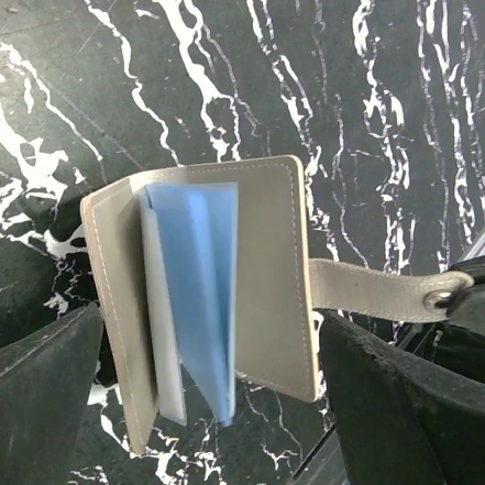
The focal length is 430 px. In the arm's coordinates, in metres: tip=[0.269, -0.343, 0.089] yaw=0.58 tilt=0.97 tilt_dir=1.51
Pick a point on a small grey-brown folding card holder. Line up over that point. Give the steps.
Small grey-brown folding card holder: pixel (210, 285)
Going straight down, the gripper lands at: (175, 311)
Error right in the picture ≈ 0.008 m
Error up in the picture ≈ 0.010 m
Picture right, in the arm's axes = (cos(yaw), sin(yaw)) = (cos(0.58), sin(0.58)) = (0.836, 0.548)
Picture up, in the arm's axes = (-sin(yaw), cos(yaw)) = (-0.548, 0.836)
Move = error right × picture right + error up × picture up = 0.008 × (0.836, 0.548) + 0.010 × (-0.548, 0.836) = (0.001, 0.013) m
Goal = tip + move = (0.269, -0.343) + (0.001, 0.013) = (0.270, -0.330) m
Length of the move = √(0.001² + 0.013²) = 0.013 m
Already lined up (within 0.02 m)? 0.013 < 0.02, so yes
